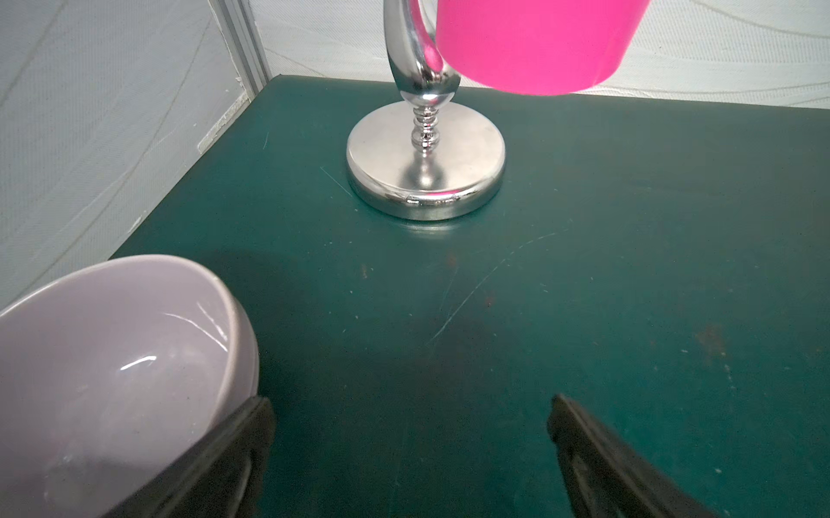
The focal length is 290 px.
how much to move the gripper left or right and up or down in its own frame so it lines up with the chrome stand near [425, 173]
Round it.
Right: 1 centimeter / up: 3 centimeters.
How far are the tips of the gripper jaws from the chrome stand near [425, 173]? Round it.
Approximately 18 centimeters.
